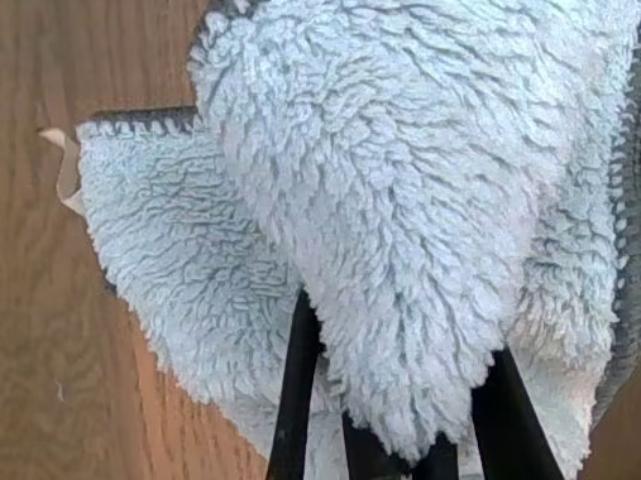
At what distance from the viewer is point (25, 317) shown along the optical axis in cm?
50.0

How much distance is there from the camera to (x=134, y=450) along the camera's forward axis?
53.4 centimetres

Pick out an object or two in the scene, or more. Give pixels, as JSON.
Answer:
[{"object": "cloth", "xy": [393, 183]}]

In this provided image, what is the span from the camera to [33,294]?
0.49m

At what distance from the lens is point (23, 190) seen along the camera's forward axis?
47.0cm
